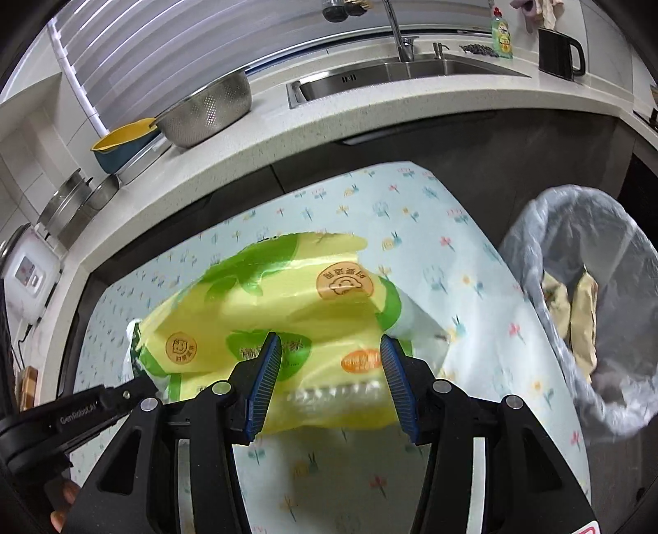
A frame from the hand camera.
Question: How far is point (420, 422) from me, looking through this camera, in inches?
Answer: 2.6 inches

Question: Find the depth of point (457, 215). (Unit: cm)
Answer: 21.7 centimeters

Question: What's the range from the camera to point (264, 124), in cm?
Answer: 36.1 centimeters

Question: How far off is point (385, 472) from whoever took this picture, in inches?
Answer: 4.7 inches

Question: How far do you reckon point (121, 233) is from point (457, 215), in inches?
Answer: 20.9 inches

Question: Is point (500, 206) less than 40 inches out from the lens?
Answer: yes

